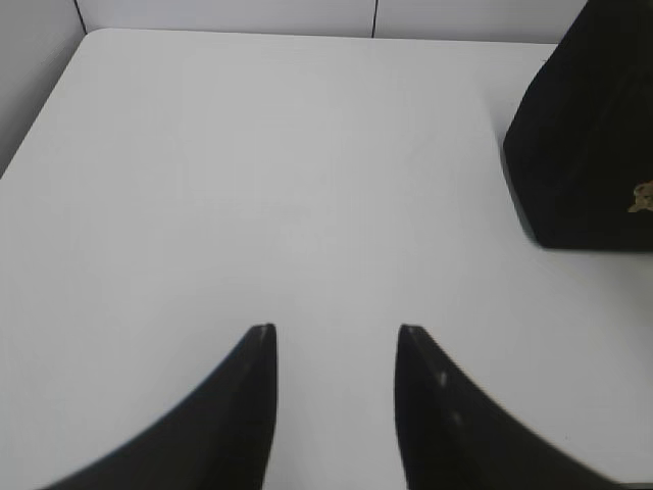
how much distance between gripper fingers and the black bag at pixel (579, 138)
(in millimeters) The straight-line distance between the gripper tips and the black bag at pixel (579, 138) is 320 millimeters.
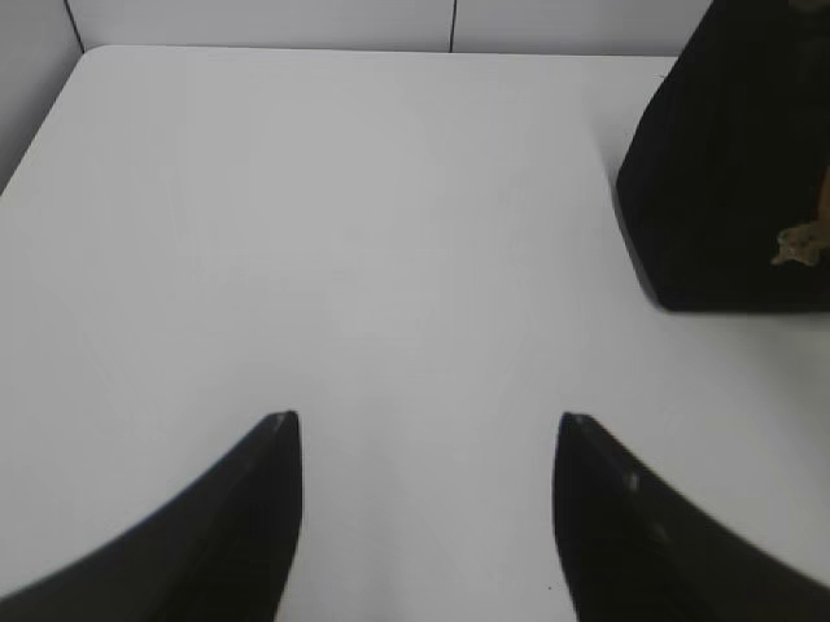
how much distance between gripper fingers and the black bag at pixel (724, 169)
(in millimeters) The straight-line distance between the gripper tips and the black bag at pixel (724, 169) is 309 millimeters.
